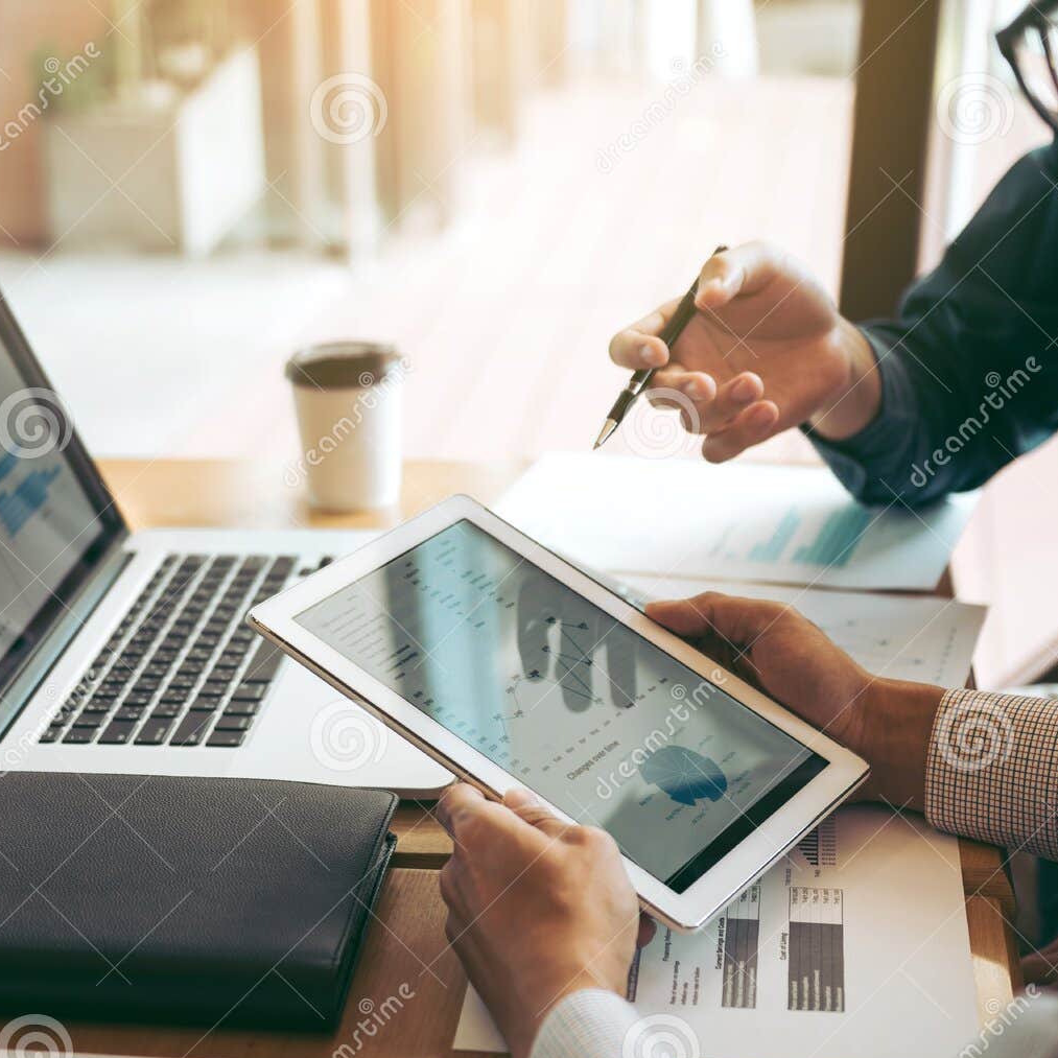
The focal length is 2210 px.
Can u tell how long the tablet at pixel [566, 701] is
Tell me briefly.
=> Around 24 centimeters, longest side.
Work out whether the laptop keyboard at pixel [182, 657] or the black leather folder at pixel [110, 902] is the more distant one. Answer in a sentence.
=> I'd go with the laptop keyboard.
hey which is further back, the tablet at pixel [566, 701] or the laptop at pixel [21, 540]
Answer in a sentence.
=> The laptop is the more distant one.
